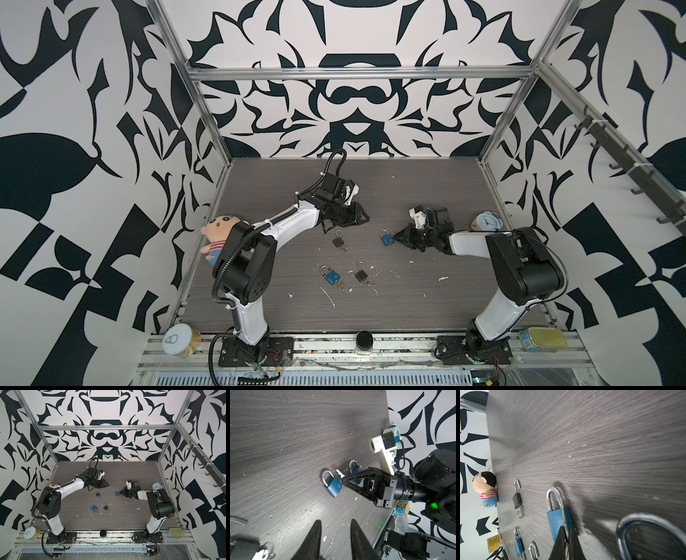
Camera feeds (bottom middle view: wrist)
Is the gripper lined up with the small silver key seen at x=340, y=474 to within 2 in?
Yes
